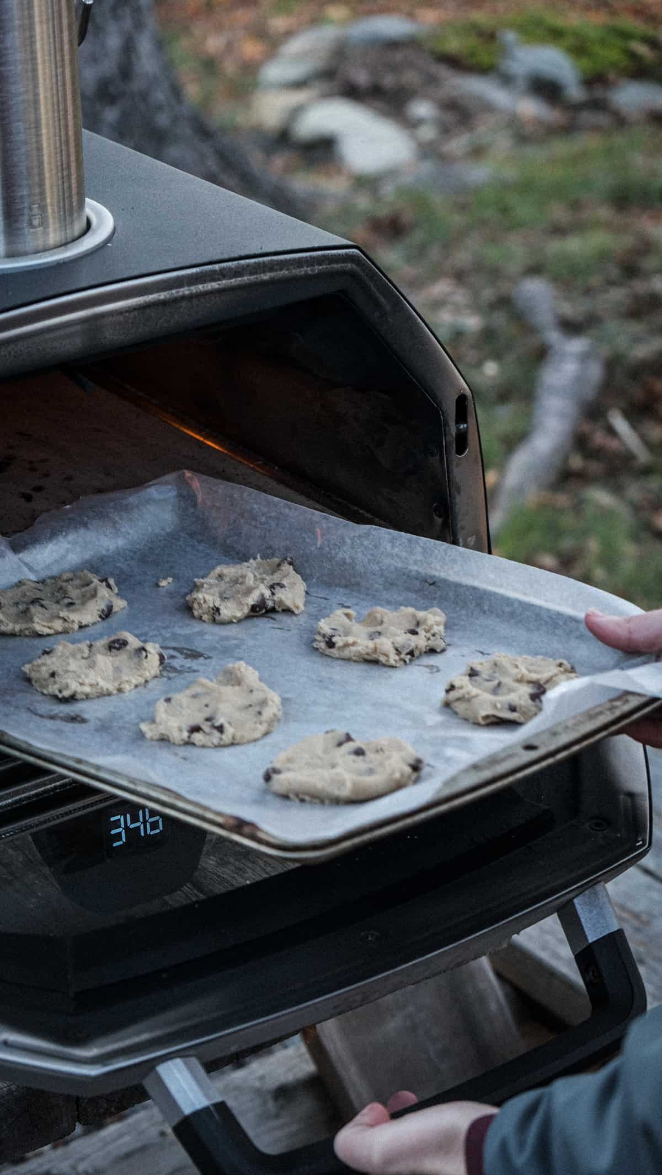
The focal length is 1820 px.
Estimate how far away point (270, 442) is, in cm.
100.2
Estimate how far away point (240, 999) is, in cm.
84.3
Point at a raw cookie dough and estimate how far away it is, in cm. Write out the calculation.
Location: (342, 769)
Edge pixels: (263, 775), (422, 763)
Span in pixels = sqrt((422 - 263)^2 + (775 - 763)^2) = 159 px
Actual span: about 7.5 cm
Distance from the camera = focal length * actual span / span in pixels = 1820 * 7.5 / 159 = 85.8 cm
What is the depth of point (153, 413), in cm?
103.7
